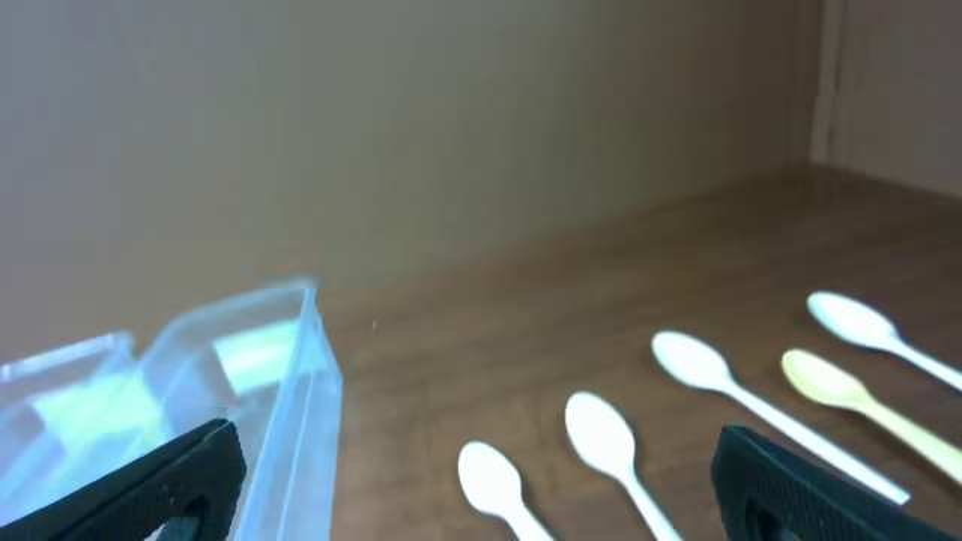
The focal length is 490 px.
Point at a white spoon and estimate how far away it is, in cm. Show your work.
Location: (496, 481)
Endpoints: (476, 509), (522, 485)
Size in pixels = √((522 − 476)² + (509 − 485)²) = 52 px
Physical size ≈ 3.1 cm
Depth = focal length × physical size ÷ size in pixels = 490 × 3.1 ÷ 52 = 29.2 cm
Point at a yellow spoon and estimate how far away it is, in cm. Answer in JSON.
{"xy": [834, 382], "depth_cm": 30.8}
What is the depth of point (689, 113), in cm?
61.0
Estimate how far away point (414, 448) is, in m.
0.355
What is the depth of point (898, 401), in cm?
29.5
